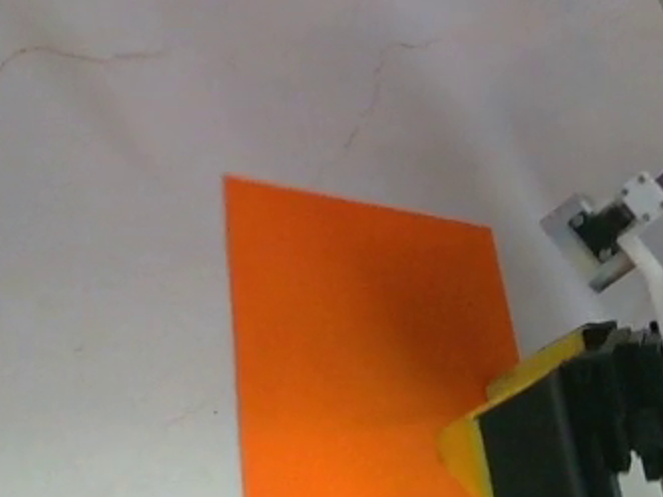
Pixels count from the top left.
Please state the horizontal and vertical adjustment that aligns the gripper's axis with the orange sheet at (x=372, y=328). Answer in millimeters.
The gripper should go 22 mm to the right and 184 mm down.
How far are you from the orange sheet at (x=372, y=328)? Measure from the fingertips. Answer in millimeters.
That's about 307 mm.
